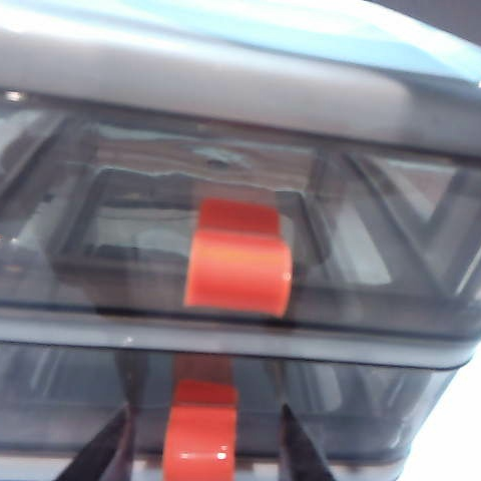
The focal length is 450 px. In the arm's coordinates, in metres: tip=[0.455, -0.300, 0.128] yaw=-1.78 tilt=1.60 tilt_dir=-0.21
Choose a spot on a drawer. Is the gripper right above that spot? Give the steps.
Drawer: pixel (203, 387)
Where the gripper would land: (207, 423)
Offset right in the picture ~ -0.002 m
Offset up in the picture ~ 0.009 m
Picture right, in the arm's axes = (cos(yaw), sin(yaw)) = (cos(-1.78), sin(-1.78)) = (-0.208, -0.978)
Picture up, in the arm's axes = (-sin(yaw), cos(yaw)) = (0.978, -0.208)
Move = offset right * picture right + offset up * picture up = -0.002 * (-0.208, -0.978) + 0.009 * (0.978, -0.208) = (0.009, 0.000) m
Target = tip + move = (0.455, -0.300) + (0.009, 0.000) = (0.464, -0.300) m
Distance to move = sqrt(0.009**2 + 0.000**2) = 0.009 m
Lined up (within 0.02 m)? 0.009 < 0.02, so yes
